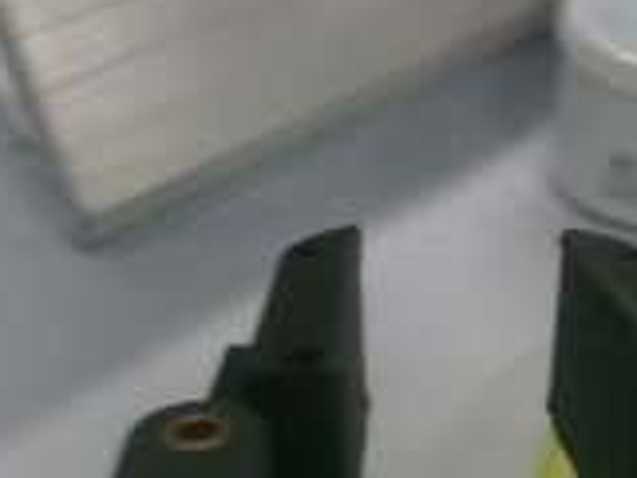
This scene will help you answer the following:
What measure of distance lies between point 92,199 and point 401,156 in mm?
102

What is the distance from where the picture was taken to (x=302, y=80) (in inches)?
11.94

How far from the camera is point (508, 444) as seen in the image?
21.5cm

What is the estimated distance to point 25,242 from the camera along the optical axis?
0.276 m

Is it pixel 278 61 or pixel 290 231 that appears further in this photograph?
pixel 278 61

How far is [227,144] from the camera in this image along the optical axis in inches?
11.09

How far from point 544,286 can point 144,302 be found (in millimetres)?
118

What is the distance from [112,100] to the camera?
0.983 feet

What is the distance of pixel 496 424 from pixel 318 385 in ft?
0.493

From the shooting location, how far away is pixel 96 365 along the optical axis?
0.241m

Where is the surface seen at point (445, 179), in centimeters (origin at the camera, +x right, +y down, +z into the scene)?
(4.3, -2.0, 28.8)

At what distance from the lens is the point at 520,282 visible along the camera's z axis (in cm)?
25.5

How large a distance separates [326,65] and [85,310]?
12.0 centimetres

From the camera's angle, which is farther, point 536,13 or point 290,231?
point 536,13

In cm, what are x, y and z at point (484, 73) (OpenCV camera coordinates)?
(6.3, -6.2, 32.8)

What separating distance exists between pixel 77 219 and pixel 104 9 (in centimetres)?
10.9

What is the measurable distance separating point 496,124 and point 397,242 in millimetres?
69

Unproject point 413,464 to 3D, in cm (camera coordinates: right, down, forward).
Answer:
(2.4, 5.7, 21.3)

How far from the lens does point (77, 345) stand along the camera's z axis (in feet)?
0.810

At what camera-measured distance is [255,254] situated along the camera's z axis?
0.879 ft
